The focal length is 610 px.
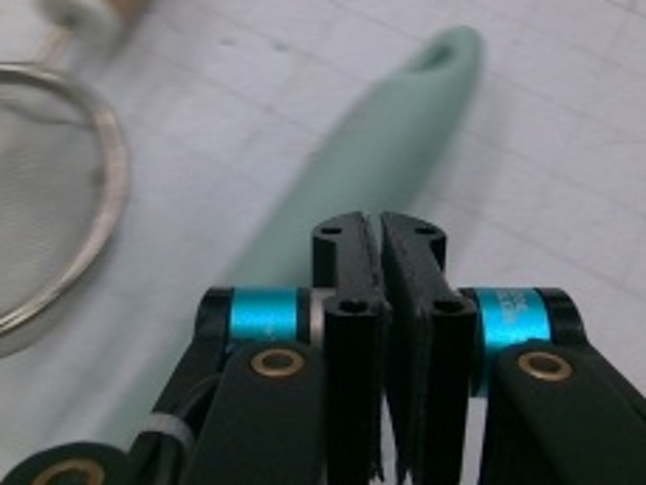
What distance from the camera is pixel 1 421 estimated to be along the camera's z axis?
0.13 meters

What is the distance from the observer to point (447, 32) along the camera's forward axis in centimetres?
16.7

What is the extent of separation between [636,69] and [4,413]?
0.18m

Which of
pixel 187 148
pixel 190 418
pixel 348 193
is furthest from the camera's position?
pixel 187 148

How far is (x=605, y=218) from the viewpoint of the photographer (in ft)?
0.49

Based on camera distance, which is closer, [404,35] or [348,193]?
[348,193]

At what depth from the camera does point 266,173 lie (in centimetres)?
15.4

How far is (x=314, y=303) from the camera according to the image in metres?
0.08

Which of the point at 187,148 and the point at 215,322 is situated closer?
the point at 215,322

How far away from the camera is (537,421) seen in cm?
5.9

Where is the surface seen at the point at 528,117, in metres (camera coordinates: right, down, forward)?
(0.054, -0.033, 0.160)

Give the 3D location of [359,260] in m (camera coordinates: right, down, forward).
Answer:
(0.005, 0.003, 0.087)

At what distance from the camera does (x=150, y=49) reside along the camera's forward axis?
167 mm

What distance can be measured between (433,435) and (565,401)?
18 mm

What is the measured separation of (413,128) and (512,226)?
1.36 inches

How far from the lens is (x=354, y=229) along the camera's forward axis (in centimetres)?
9.5

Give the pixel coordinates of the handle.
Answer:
(379,136)

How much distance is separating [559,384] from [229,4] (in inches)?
5.71
